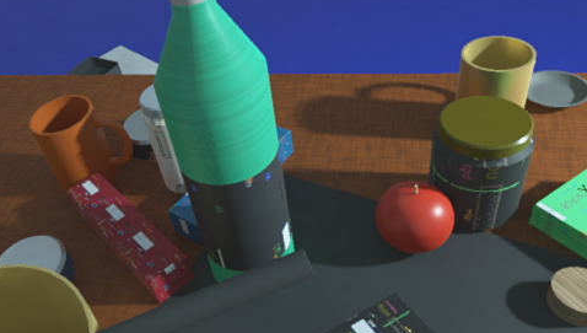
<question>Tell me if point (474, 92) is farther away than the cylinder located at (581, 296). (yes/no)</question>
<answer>yes</answer>
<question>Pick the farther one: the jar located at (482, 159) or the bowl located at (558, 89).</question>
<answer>the bowl</answer>
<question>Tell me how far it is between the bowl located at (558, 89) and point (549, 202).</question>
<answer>223 millimeters</answer>
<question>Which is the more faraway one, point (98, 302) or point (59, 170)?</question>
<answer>point (59, 170)</answer>
